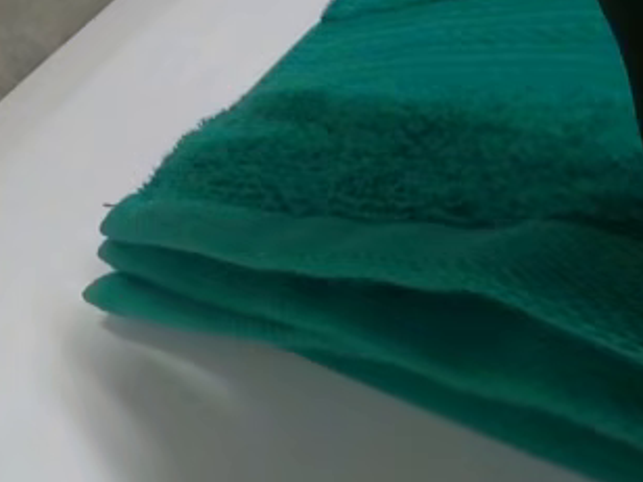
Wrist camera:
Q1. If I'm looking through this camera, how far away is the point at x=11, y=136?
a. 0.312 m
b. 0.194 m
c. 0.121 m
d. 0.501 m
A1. d

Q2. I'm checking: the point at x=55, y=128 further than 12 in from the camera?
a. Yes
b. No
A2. a

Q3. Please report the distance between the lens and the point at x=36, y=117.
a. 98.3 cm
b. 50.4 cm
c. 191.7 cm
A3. b

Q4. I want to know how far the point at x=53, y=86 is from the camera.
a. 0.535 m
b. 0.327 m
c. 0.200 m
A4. a

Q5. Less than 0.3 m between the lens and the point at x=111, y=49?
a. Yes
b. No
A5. b

